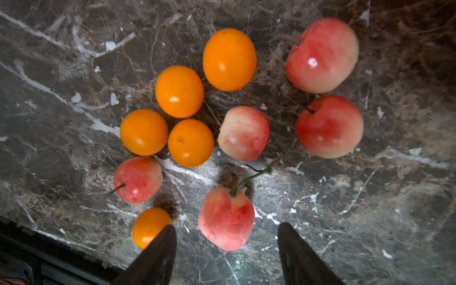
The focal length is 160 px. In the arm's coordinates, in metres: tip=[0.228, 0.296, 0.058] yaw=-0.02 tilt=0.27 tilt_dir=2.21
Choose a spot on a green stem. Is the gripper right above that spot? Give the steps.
Green stem: at (268, 170)
Where the gripper would land: (232, 212)
Error right in the picture ≈ 0.026 m
Error up in the picture ≈ 0.019 m
Picture right, in the arm's axes = (cos(yaw), sin(yaw)) = (cos(-0.02), sin(-0.02)) = (1.000, -0.020)
Picture up, in the arm's axes = (-sin(yaw), cos(yaw)) = (0.020, 1.000)
Move = error right · picture right + error up · picture up = 0.026 · (1.000, -0.020) + 0.019 · (0.020, 1.000) = (0.026, 0.018) m
Goal = tip + move = (0.228, 0.296) + (0.026, 0.018) = (0.254, 0.314) m
Distance to move = √(0.026² + 0.018²) = 0.032 m
Lined up (within 0.02 m)? 0.032 ≥ 0.02, so no
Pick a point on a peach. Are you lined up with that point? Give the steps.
Peach: at (244, 129)
Where the gripper would land: (232, 212)
Error right in the picture ≈ 0.007 m
Error up in the picture ≈ 0.056 m
Picture right, in the arm's axes = (cos(yaw), sin(yaw)) = (cos(-0.02), sin(-0.02)) = (1.000, -0.020)
Picture up, in the arm's axes = (-sin(yaw), cos(yaw)) = (0.020, 1.000)
Move = error right · picture right + error up · picture up = 0.007 · (1.000, -0.020) + 0.056 · (0.020, 1.000) = (0.008, 0.056) m
Goal = tip + move = (0.228, 0.296) + (0.008, 0.056) = (0.236, 0.352) m
Distance to move = √(0.008² + 0.056²) = 0.057 m
Lined up (within 0.02 m)? 0.057 ≥ 0.02, so no
